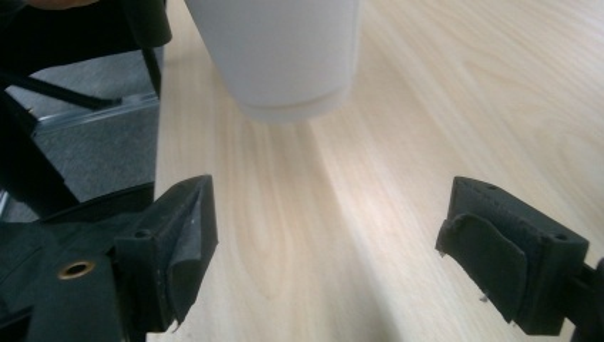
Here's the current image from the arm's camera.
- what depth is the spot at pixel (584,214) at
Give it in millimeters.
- 161 mm
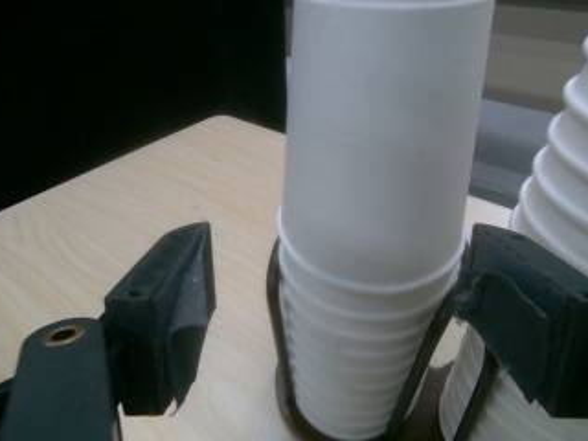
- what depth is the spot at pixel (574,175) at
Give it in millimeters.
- 127 mm
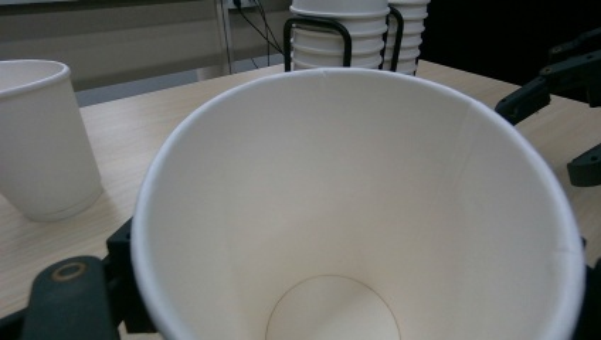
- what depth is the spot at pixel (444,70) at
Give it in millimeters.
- 536 mm
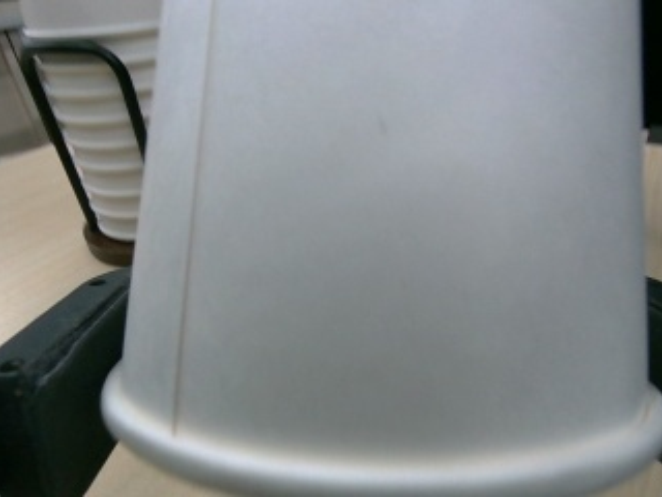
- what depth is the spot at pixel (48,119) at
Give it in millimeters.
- 261 mm
